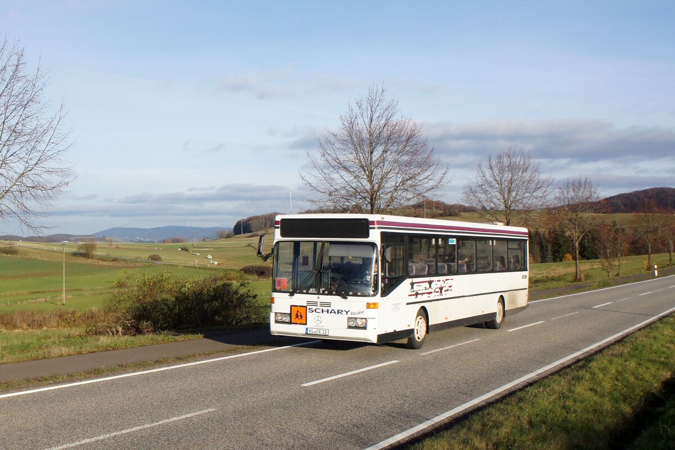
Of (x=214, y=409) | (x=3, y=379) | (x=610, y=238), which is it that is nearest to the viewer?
(x=214, y=409)

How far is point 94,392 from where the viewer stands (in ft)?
28.0

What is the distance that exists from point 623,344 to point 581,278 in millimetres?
34012

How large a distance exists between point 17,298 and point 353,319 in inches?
1910

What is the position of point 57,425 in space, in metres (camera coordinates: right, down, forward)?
(-3.19, 2.28, 6.84)

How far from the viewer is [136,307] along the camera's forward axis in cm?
1598

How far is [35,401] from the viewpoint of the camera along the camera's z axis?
8039mm

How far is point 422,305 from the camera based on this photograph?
13094mm

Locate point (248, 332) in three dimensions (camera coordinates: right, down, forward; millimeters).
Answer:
(-2292, 2754, 15453)

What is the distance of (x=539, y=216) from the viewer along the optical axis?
33.8 meters

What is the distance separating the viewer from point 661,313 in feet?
69.9

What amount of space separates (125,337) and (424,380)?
754 centimetres

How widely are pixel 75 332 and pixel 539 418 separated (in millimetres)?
13087

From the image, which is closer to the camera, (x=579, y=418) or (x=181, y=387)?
(x=579, y=418)

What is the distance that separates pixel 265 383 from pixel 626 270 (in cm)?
6335

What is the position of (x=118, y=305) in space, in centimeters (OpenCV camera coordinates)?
(-585, 215, 1609)

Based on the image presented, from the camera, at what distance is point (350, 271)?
11.6 meters

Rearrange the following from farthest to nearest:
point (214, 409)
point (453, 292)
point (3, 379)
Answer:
point (453, 292), point (3, 379), point (214, 409)

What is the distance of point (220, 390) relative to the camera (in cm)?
875

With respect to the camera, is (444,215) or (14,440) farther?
(444,215)

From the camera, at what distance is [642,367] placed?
33.8ft

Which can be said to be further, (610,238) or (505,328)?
(610,238)

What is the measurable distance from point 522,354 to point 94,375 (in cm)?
832
